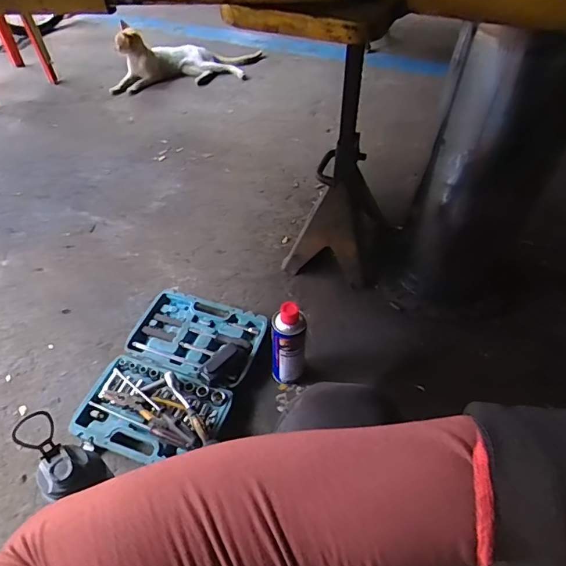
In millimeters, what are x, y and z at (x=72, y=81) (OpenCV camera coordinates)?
(-818, -780, 1792)

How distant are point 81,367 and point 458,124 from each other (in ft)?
2.882

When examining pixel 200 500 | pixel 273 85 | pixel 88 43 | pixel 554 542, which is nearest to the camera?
pixel 554 542

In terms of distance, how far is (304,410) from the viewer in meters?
0.422

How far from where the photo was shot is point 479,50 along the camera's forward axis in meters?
0.749

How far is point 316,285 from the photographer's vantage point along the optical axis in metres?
1.086

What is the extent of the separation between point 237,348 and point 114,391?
0.257 m

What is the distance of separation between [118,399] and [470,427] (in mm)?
796

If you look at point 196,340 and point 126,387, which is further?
point 196,340

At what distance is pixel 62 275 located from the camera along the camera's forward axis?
112.8cm

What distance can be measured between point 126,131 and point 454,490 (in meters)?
1.618

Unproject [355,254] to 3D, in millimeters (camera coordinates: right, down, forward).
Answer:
(163, -63, 1050)

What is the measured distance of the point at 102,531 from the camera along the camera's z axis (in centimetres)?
18.1

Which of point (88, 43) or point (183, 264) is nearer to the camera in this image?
point (183, 264)

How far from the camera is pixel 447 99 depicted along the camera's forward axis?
2.714 ft

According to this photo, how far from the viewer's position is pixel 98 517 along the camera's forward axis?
18.9cm

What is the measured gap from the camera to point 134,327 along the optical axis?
1.010m

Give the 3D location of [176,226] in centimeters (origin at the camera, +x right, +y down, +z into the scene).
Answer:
(-29.1, -15.1, 125.0)

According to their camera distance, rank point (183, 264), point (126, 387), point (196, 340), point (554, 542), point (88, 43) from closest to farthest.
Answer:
1. point (554, 542)
2. point (126, 387)
3. point (196, 340)
4. point (183, 264)
5. point (88, 43)

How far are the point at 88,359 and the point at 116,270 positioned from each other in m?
0.263

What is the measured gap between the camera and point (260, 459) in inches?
7.97

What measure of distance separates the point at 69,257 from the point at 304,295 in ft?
2.022
